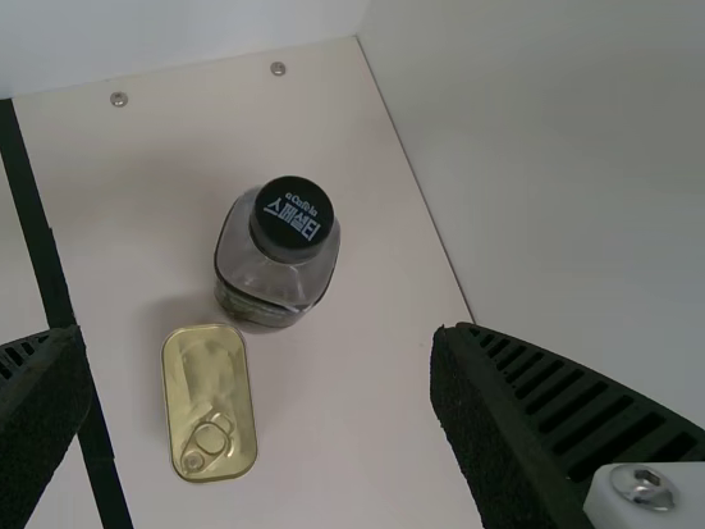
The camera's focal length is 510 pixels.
Q: Perspective aside, which is larger in reality, the black cap seen at (x=291, y=218) or the gold-lidded tin seen at (x=211, y=425)?
A. the gold-lidded tin
B. the black cap
A: A
Q: Which way in the image, up or down, should the robot move the gold-lidded tin seen at (x=211, y=425) to put it at the black cap seen at (x=291, y=218)?
A. up
B. down
A: A
Q: which way must the gold-lidded tin seen at (x=211, y=425) travel sideways to end up centred in the photo?
A. right
B. left
A: A
